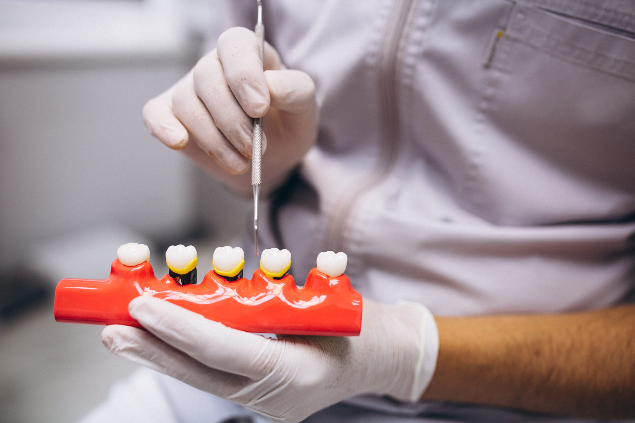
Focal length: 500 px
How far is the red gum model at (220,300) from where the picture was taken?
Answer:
31.3 centimetres
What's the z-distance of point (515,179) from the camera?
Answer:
42.4 centimetres
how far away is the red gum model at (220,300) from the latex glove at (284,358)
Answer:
5.4 centimetres
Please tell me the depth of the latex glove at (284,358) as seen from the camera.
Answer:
31.0 centimetres
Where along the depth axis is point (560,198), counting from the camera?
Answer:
41.8 centimetres
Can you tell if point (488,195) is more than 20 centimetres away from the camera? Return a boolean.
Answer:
true
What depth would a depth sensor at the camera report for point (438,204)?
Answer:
45.1 centimetres
